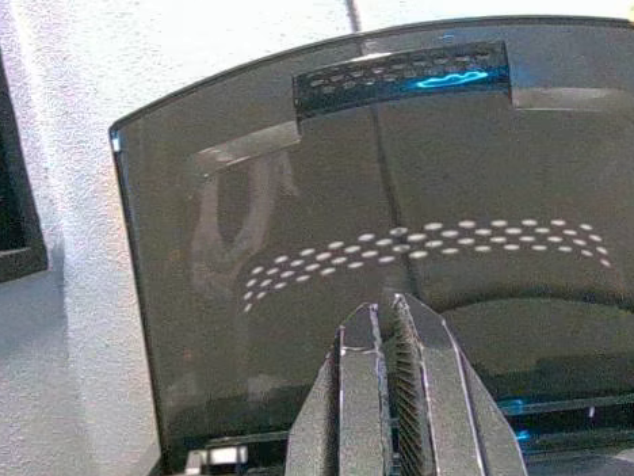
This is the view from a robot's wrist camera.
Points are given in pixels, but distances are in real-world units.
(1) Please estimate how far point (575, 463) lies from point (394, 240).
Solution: Taking depth into account, point (575, 463) and point (394, 240) are 208 mm apart.
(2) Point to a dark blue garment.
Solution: I can't find the dark blue garment in this picture.
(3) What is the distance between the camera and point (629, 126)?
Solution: Point (629, 126) lies at roughly 397 mm from the camera.
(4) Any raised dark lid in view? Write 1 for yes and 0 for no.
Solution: 1
